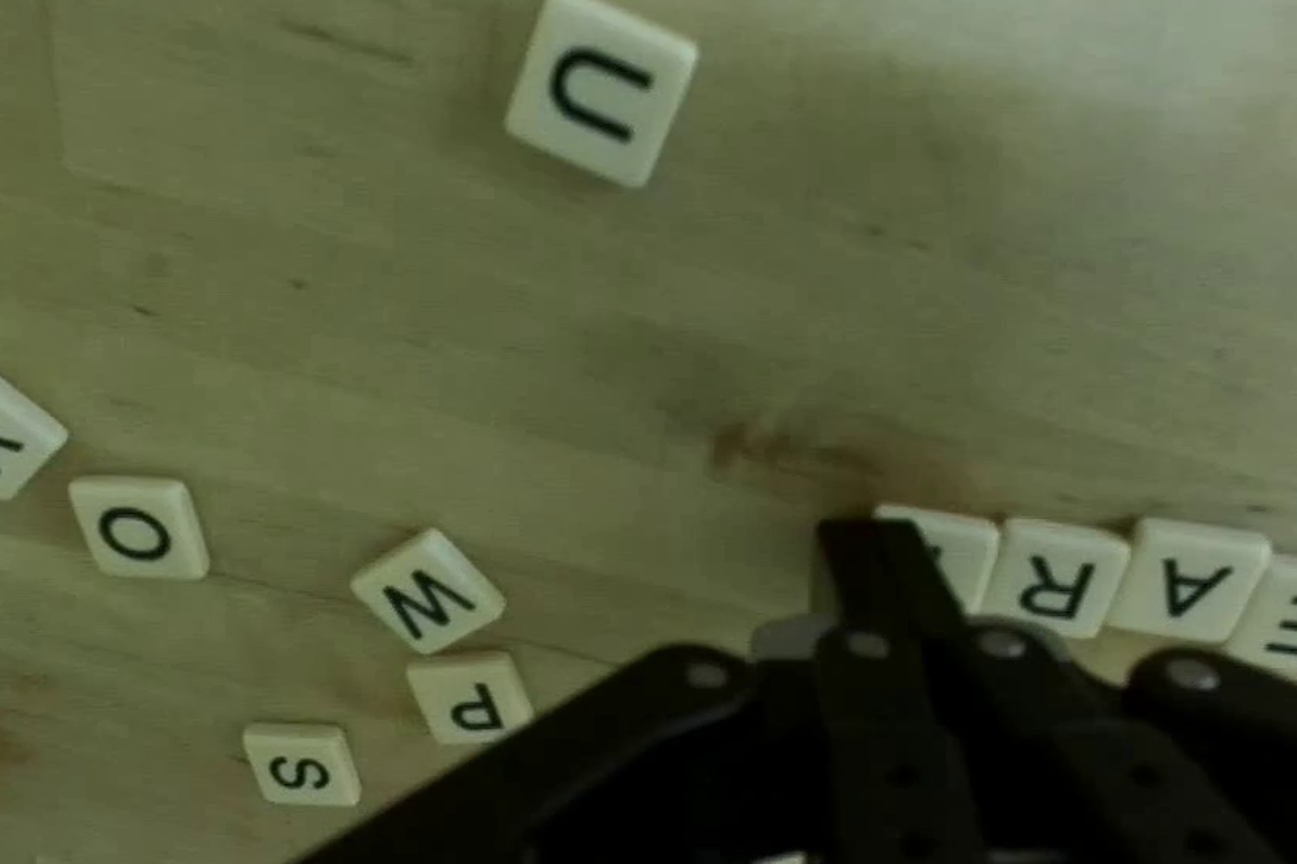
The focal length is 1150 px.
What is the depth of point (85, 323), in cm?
17.0
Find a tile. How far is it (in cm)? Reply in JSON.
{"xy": [606, 72], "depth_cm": 13.6}
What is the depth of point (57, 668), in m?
0.215
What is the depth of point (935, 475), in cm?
16.8
